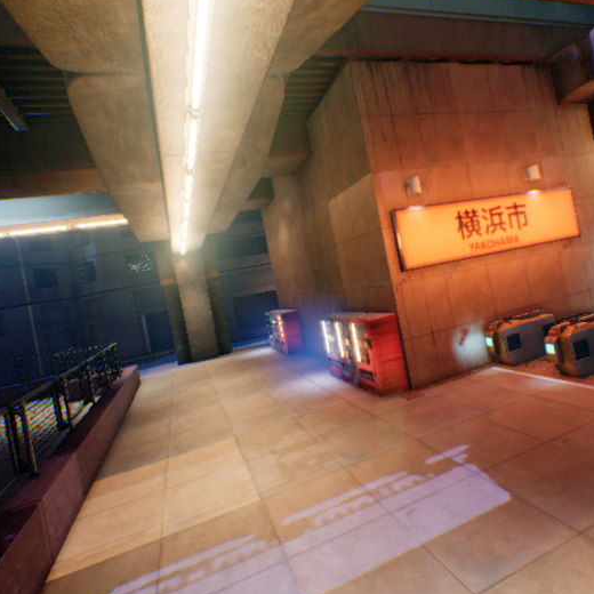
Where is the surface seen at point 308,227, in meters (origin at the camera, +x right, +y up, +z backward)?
(0.49, 2.76, -14.32)

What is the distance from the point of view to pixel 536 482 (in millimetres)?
5084

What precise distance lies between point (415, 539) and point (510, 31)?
14.3m

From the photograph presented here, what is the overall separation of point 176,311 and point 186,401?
900 centimetres

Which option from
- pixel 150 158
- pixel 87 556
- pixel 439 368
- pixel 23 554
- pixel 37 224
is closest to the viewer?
pixel 23 554

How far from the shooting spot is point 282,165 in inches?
518

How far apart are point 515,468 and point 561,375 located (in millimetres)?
4378

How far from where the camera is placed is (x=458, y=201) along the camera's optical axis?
10.0m

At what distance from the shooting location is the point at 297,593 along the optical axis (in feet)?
13.6

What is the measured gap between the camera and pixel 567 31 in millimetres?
11990

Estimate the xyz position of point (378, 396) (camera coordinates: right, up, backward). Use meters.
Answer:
(2.14, -2.58, -9.63)

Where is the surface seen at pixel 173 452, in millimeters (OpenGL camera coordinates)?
(-2847, -3569, -8705)

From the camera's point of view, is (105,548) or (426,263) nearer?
(105,548)

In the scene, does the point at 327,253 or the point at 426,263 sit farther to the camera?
the point at 327,253

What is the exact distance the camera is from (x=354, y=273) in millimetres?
11425

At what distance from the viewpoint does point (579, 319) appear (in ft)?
27.9

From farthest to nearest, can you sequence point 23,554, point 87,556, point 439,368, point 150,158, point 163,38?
point 439,368
point 150,158
point 87,556
point 23,554
point 163,38

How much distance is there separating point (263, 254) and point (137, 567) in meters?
29.6

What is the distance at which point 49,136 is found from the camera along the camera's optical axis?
10326 millimetres

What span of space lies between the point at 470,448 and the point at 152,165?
953cm

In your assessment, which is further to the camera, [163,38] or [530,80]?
[530,80]

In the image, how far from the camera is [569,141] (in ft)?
38.5

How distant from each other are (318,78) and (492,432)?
10.5 meters
